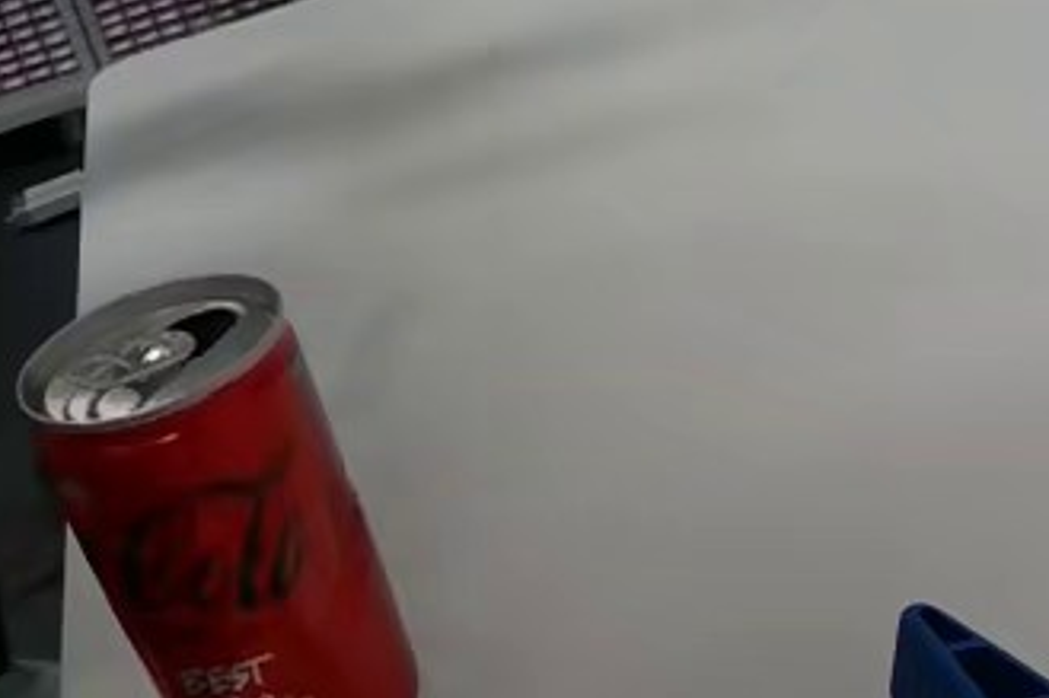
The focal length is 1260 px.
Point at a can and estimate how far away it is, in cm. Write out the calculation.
Location: (224, 540)
Edge pixels: (106, 593), (356, 496)
Size in pixels = √((356 - 106)² + (593 - 496)²) = 268 px
Real size ≈ 5.1 cm
Distance from the camera = focal length · real size / size in pixels = 1260 · 5.1 / 268 = 24.0 cm
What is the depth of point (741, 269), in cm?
40.8
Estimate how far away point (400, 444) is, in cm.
37.1
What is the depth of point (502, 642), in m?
0.289
